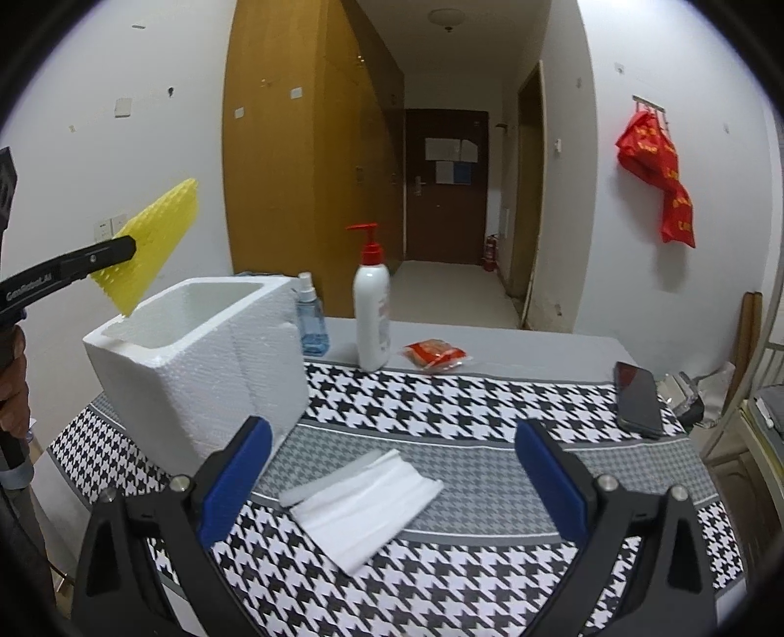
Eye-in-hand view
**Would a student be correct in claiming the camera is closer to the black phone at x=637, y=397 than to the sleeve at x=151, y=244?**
No

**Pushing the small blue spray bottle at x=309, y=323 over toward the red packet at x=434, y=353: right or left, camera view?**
Right

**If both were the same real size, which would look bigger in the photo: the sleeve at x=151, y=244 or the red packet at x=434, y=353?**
The sleeve

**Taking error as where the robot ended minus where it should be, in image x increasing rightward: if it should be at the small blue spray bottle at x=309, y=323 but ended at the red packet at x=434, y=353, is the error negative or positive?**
Positive

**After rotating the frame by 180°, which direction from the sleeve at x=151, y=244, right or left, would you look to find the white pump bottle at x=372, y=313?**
Left

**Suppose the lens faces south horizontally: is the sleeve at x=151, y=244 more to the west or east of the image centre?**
East

